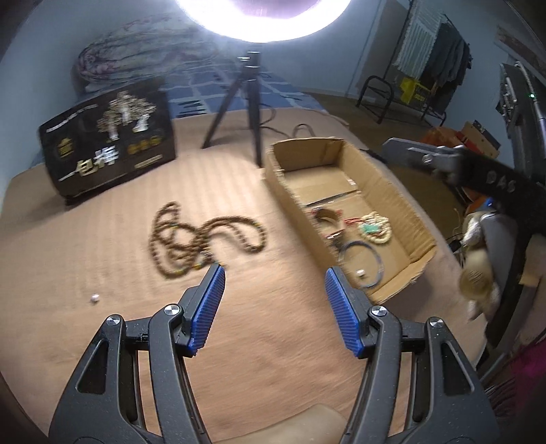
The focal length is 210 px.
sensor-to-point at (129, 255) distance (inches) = 8.7
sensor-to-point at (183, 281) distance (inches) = 8.6
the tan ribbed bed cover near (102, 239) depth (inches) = 8.7
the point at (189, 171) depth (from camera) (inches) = 13.0
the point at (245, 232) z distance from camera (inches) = 10.9
